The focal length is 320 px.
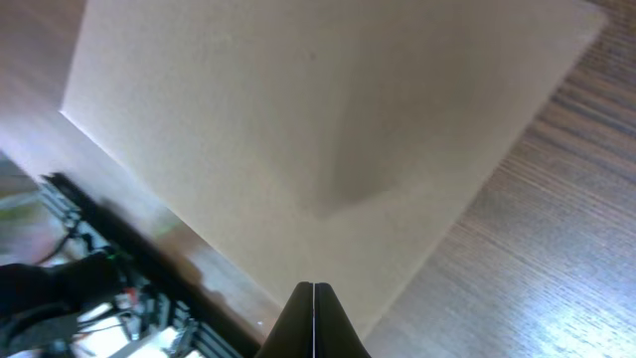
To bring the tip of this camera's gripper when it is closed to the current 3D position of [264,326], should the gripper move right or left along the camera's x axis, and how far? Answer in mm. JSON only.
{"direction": "left", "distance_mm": 54}

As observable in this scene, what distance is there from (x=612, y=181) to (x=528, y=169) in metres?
0.038

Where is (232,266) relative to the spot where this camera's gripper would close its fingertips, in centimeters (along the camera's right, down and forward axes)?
(-8.9, 5.9, 25.0)

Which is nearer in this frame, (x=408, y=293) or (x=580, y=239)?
(x=580, y=239)

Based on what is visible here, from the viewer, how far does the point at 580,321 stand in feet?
0.635

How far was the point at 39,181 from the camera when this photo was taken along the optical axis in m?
0.540

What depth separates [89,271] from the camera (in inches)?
14.79

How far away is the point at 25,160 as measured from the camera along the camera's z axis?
543 mm

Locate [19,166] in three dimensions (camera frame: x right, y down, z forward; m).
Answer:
(-0.520, -0.020, 0.561)

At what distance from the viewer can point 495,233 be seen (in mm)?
204

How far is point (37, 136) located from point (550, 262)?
659mm

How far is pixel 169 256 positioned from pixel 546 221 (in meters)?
0.388

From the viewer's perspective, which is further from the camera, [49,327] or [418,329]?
[49,327]

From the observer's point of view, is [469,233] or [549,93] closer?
[549,93]

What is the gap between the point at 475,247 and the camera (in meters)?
0.213

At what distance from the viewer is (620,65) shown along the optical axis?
0.155 m

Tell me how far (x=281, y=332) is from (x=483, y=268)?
194mm

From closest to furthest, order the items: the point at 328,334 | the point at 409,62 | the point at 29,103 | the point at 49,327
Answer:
1. the point at 328,334
2. the point at 409,62
3. the point at 49,327
4. the point at 29,103

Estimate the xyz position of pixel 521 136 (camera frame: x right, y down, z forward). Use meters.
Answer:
(0.118, -0.024, 0.183)

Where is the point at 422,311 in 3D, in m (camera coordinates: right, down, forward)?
(0.082, 0.102, 0.246)

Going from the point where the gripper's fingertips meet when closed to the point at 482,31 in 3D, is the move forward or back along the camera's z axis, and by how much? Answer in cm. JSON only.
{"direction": "forward", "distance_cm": 2.5}

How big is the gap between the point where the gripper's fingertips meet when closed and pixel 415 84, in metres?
0.094

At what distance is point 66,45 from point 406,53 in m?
0.441

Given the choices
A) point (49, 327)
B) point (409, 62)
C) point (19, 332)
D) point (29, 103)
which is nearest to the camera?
point (409, 62)

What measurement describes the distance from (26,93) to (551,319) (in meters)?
0.675

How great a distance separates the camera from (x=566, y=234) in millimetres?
185

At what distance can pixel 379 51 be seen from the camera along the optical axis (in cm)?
13.8
